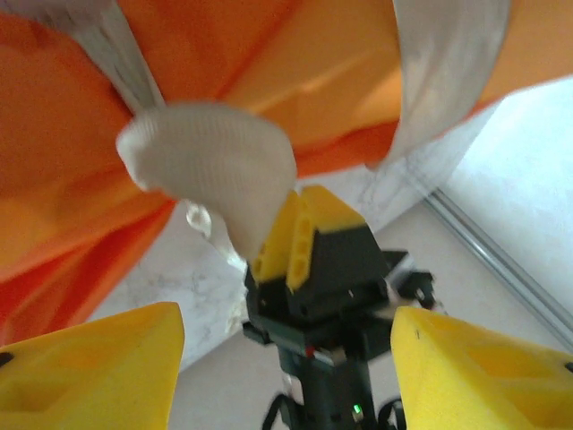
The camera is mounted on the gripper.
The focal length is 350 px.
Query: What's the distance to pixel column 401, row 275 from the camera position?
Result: 9.8 in
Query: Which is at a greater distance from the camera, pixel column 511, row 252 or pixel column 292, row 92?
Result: Pixel column 511, row 252
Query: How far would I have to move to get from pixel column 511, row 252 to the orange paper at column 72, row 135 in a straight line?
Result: 29.1 in
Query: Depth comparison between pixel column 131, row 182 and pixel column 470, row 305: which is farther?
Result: Pixel column 470, row 305
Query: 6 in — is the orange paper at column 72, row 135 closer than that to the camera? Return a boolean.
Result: True
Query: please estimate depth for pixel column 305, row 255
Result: 7.5 in
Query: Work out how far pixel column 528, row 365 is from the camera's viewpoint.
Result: 2.5 in
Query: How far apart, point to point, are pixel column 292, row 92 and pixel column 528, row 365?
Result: 2.9 in
